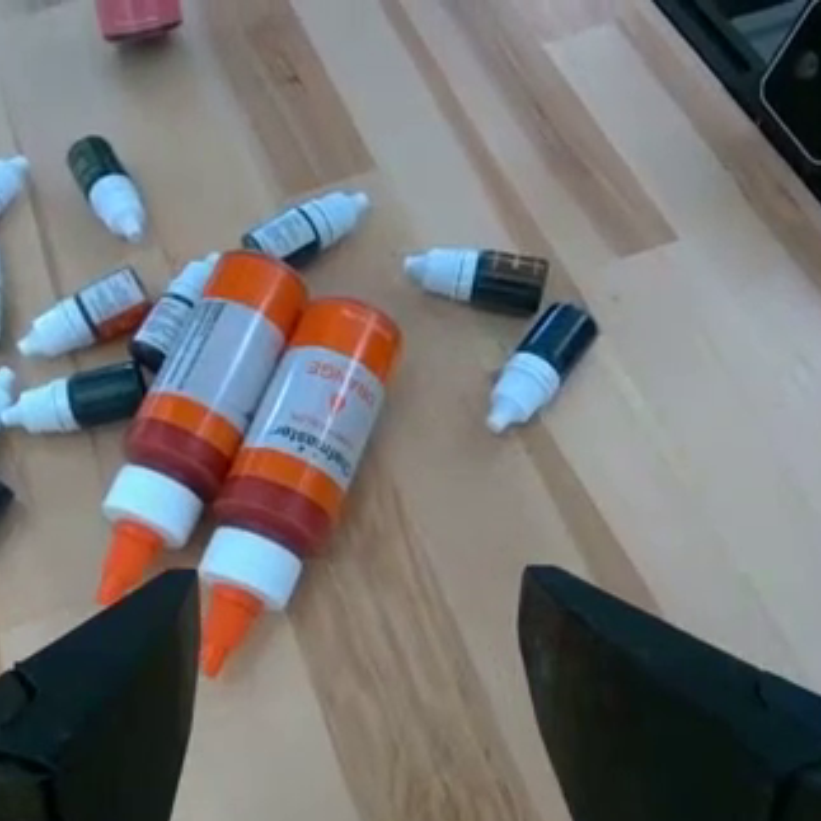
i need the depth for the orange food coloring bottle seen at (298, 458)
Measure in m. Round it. 0.23 metres
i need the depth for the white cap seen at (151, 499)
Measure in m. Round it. 0.24 metres
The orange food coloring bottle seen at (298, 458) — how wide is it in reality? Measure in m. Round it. 0.03 metres
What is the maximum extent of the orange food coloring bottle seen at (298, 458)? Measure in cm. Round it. 12 centimetres
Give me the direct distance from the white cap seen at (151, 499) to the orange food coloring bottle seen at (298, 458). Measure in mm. 44 millimetres
